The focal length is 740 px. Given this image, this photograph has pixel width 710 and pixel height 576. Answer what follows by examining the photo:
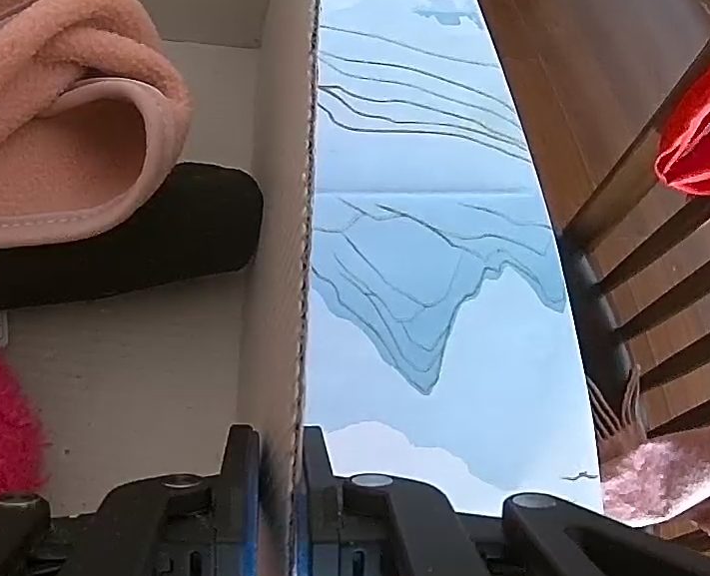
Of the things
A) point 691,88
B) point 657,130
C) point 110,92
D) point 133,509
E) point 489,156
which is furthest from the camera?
point 657,130

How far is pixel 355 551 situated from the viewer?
9.2cm

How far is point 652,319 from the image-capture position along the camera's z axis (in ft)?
2.085

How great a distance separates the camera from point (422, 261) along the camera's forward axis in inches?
10.88

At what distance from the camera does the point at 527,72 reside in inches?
56.18

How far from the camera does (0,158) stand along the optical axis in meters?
0.176

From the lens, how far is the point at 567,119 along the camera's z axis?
1.393 meters

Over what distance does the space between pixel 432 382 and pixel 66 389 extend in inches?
4.79

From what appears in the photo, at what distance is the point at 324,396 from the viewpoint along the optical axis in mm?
244

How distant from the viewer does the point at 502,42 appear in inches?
57.40

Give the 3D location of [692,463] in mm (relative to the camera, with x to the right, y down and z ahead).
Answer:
(254, 131, 509)

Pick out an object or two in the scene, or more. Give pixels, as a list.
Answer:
- box (300, 159)

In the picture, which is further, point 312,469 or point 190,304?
point 190,304

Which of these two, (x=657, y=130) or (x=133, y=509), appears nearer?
(x=133, y=509)

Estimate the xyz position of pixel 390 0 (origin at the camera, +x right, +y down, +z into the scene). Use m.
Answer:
(0.019, -0.137, 0.340)

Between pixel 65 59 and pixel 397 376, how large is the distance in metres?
0.147

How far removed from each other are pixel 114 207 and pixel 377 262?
0.381ft
